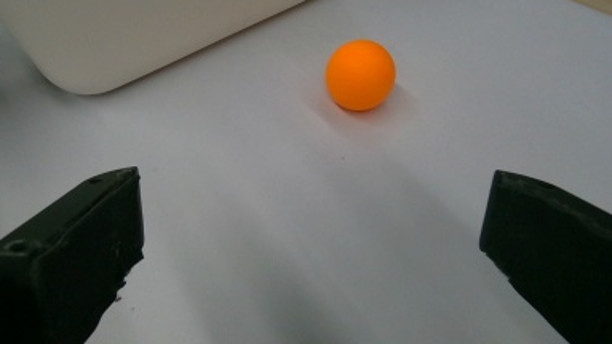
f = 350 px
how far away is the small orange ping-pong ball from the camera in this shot Approx. 190 millimetres.
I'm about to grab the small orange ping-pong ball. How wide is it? Approx. 38 millimetres.
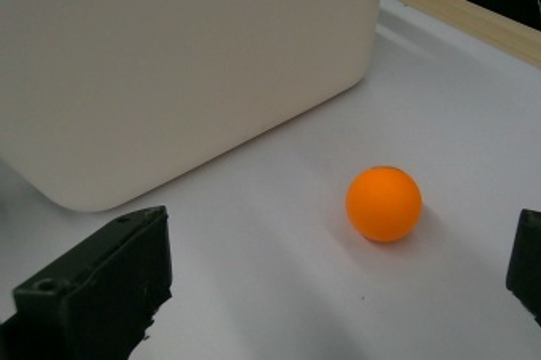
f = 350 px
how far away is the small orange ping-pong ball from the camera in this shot Approx. 172 millimetres.
